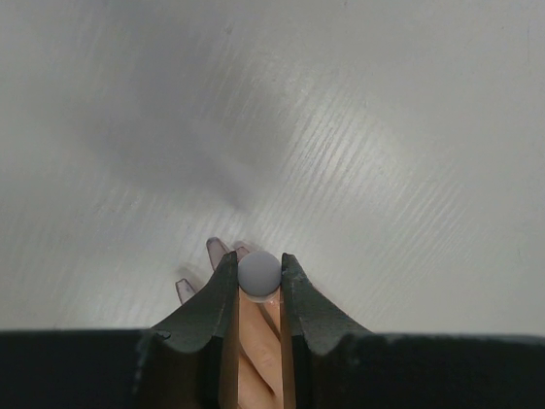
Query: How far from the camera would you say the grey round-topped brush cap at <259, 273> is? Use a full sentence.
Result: The grey round-topped brush cap at <259, 273> sits 129 mm from the camera.
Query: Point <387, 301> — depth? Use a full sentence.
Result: The camera sees point <387, 301> at a depth of 212 mm.
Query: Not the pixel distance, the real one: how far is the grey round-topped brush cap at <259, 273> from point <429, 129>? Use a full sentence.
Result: A string stretched from the grey round-topped brush cap at <259, 273> to point <429, 129> would measure 109 mm.
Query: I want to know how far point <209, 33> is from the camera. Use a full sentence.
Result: The camera depth at point <209, 33> is 153 mm.
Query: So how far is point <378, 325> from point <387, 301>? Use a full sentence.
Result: Going straight from point <378, 325> to point <387, 301> covers 17 mm.
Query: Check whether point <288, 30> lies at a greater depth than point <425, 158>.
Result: Nope.
